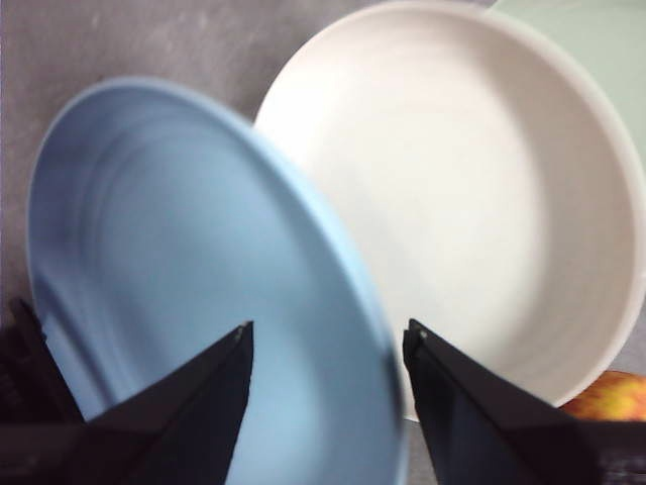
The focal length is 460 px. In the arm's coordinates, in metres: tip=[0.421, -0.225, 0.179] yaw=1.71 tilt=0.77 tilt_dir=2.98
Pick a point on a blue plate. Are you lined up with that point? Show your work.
Blue plate: pixel (176, 231)
Spot straight below the gripper: (299, 355)
Error right in the image ~ -0.050 m
Error up in the image ~ 0.051 m
Image right, in the arm's axes = (cos(yaw), sin(yaw)) = (cos(1.71), sin(1.71)) = (-0.139, 0.990)
Image up, in the arm's axes = (-sin(yaw), cos(yaw)) = (-0.990, -0.139)
Move = error right * image right + error up * image up = -0.050 * (-0.139, 0.990) + 0.051 * (-0.990, -0.139) = (-0.044, -0.057) m
Goal = tip + move = (0.421, -0.225) + (-0.044, -0.057) = (0.377, -0.282) m
Distance to move = sqrt((-0.044)**2 + (-0.057)**2) = 0.072 m
Lined up (within 0.02 m)? 0.072 >= 0.02, so no
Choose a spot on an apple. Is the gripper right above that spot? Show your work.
Apple: pixel (616, 398)
Spot straight below the gripper: (299, 355)
Error right in the image ~ 0.214 m
Error up in the image ~ -0.011 m
Image right, in the arm's axes = (cos(yaw), sin(yaw)) = (cos(1.71), sin(1.71)) = (-0.139, 0.990)
Image up, in the arm's axes = (-sin(yaw), cos(yaw)) = (-0.990, -0.139)
Move = error right * image right + error up * image up = 0.214 * (-0.139, 0.990) + (-0.011) * (-0.990, -0.139) = (-0.019, 0.213) m
Goal = tip + move = (0.421, -0.225) + (-0.019, 0.213) = (0.402, -0.012) m
Distance to move = sqrt((-0.019)**2 + 0.213**2) = 0.214 m
Lined up (within 0.02 m)? 0.214 >= 0.02, so no
